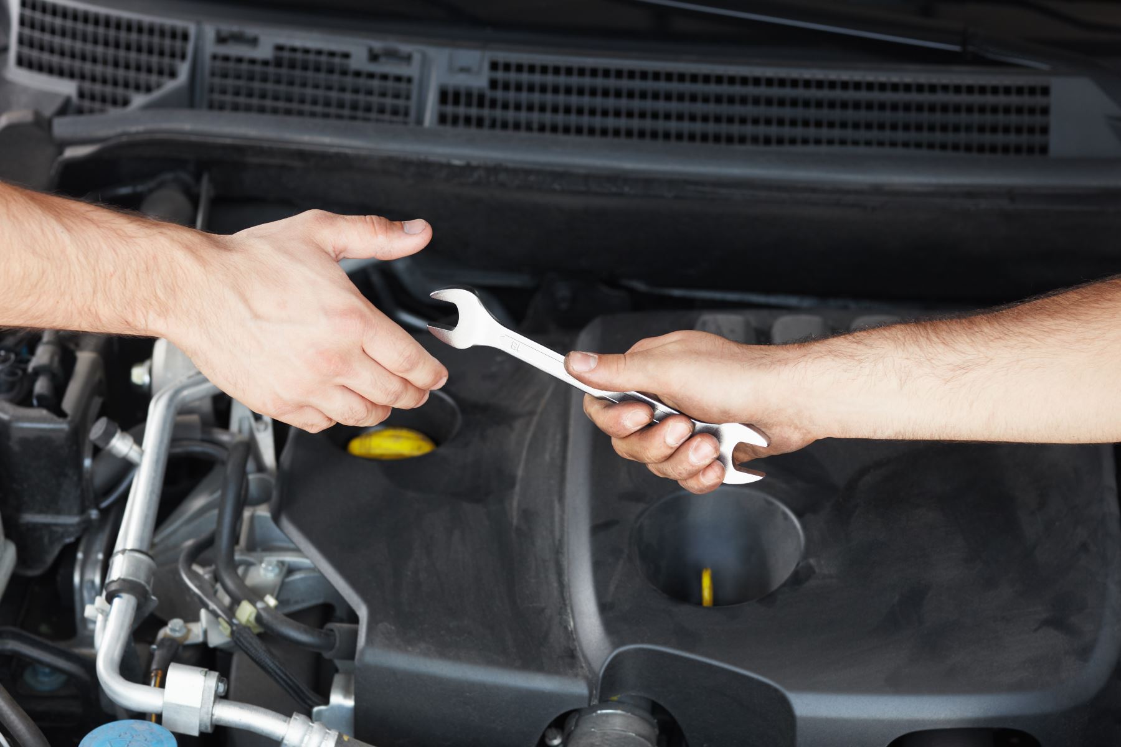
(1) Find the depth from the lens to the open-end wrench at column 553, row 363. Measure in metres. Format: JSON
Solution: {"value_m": 1.07}
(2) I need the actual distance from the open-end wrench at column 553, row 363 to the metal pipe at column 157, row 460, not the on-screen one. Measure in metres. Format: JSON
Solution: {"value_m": 0.28}
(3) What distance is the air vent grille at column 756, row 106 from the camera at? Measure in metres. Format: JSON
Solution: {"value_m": 1.28}
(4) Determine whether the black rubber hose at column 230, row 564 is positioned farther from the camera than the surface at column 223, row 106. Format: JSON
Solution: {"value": false}
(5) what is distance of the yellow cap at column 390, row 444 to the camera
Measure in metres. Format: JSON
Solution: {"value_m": 1.20}
